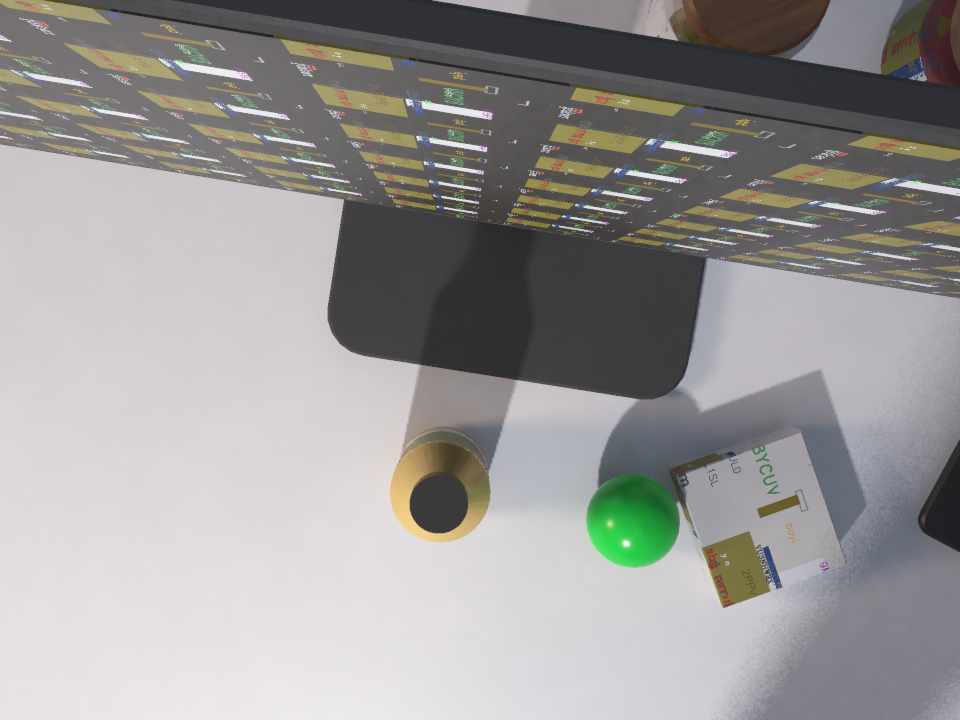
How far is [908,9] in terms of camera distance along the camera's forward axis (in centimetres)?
67.6

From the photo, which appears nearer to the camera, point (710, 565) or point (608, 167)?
point (608, 167)

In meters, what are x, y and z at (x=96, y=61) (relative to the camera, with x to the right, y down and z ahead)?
(-0.083, -0.065, 0.243)

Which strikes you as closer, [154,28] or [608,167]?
[154,28]

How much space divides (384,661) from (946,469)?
36.5cm

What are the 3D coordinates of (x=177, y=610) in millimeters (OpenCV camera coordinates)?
(-186, 154, 688)

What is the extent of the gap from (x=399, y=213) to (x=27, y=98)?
0.348m

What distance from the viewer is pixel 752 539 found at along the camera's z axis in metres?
0.662

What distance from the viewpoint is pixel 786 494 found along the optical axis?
661mm

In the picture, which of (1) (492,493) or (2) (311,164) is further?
(1) (492,493)

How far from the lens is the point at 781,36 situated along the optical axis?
565mm

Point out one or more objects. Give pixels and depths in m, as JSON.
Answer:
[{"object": "monitor", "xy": [508, 161], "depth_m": 0.300}, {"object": "bottle", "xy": [441, 485], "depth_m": 0.570}]

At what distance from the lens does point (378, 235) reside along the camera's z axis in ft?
2.192

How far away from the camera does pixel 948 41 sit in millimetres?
587

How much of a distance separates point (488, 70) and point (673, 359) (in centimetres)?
50.0

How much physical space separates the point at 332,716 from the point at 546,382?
24.6 cm

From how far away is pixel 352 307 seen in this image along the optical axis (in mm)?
670

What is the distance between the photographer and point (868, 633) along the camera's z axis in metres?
0.695
